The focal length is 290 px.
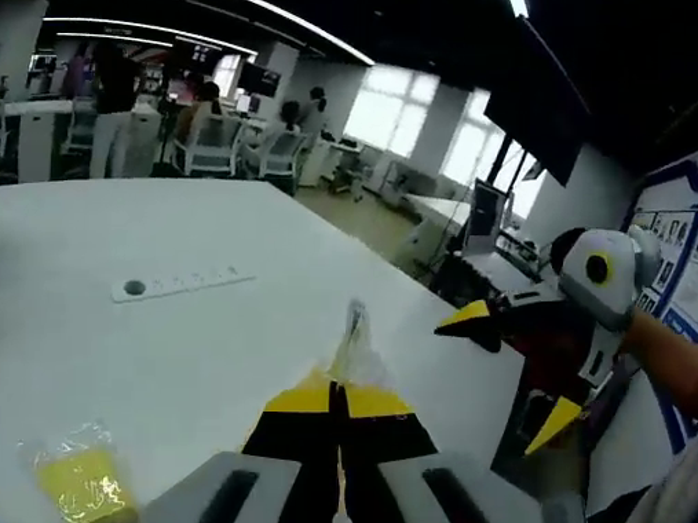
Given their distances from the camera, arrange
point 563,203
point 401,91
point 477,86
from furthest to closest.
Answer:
point 401,91 → point 477,86 → point 563,203

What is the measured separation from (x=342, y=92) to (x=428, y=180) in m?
2.767

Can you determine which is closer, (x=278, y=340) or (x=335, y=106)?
(x=278, y=340)

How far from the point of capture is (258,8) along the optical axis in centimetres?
340.3

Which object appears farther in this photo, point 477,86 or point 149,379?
point 477,86

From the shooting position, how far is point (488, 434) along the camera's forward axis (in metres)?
0.407

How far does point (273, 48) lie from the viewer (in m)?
5.098

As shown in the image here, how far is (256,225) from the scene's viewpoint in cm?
81.6

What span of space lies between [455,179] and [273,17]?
4.470 meters

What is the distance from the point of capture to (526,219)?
3.908 m

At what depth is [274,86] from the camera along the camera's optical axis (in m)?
3.206

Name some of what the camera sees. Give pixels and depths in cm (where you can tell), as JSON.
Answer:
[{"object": "clear plastic bag", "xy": [353, 346]}, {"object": "long white power strip", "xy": [182, 282], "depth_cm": 48.0}]

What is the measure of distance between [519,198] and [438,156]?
64.74 inches

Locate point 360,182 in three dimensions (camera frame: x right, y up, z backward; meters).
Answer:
(0.192, 1.341, -4.835)

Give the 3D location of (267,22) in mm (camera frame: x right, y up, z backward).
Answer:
(-1514, 4550, -4027)

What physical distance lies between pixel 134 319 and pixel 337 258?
22.11 inches

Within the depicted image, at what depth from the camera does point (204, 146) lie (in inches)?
85.67

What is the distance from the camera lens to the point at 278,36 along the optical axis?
4.858 m
